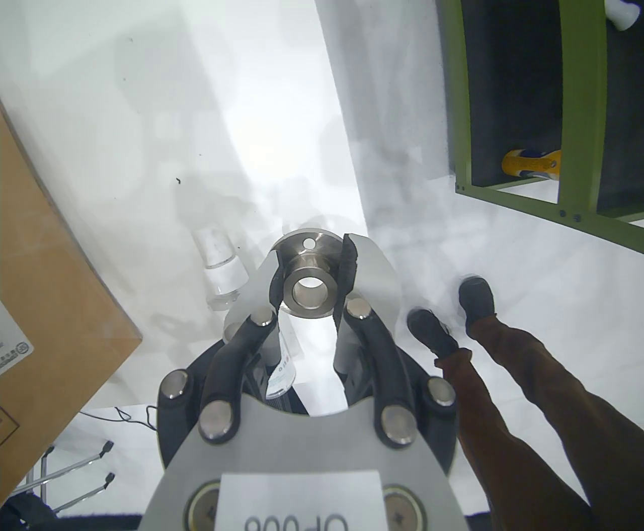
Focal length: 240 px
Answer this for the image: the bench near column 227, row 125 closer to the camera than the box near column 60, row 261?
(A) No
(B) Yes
B

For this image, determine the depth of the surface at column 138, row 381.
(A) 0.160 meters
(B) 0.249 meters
B

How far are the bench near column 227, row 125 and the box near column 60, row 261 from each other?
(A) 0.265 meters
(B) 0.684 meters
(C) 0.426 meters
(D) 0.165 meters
D

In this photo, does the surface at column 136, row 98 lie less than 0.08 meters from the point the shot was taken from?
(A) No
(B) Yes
A

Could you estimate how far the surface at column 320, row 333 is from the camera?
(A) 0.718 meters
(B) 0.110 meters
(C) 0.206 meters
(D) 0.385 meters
C

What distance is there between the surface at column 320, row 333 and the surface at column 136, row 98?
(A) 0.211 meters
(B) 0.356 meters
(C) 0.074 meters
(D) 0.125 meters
A

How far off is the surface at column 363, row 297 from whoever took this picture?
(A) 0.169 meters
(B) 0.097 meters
B

